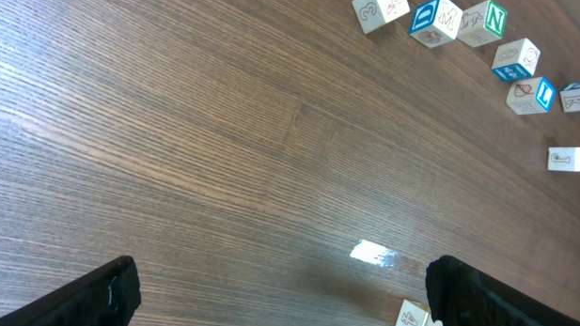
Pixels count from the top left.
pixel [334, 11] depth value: 25.9 cm.
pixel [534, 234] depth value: 39.5 cm.
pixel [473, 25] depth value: 30.2 cm.
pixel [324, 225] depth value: 26.4 cm.
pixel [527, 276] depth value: 39.4 cm.
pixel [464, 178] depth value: 33.4 cm.
